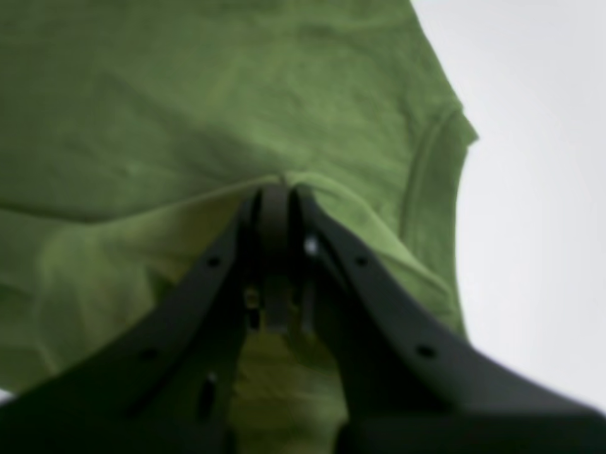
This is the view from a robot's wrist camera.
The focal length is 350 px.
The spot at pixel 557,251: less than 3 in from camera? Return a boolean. false
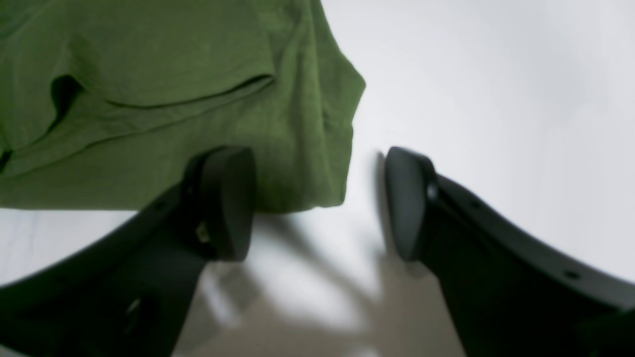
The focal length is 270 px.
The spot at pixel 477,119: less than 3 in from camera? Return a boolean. false
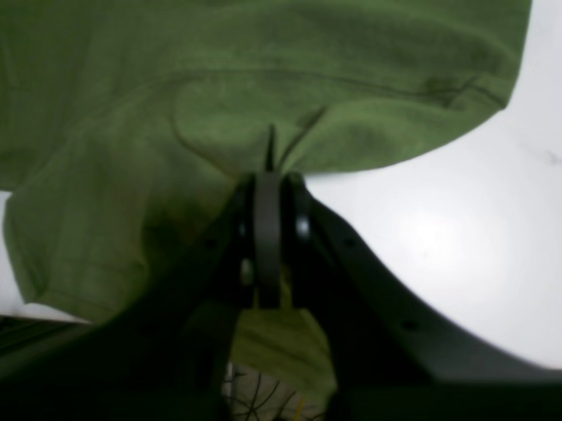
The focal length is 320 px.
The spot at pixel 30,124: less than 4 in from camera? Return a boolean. false
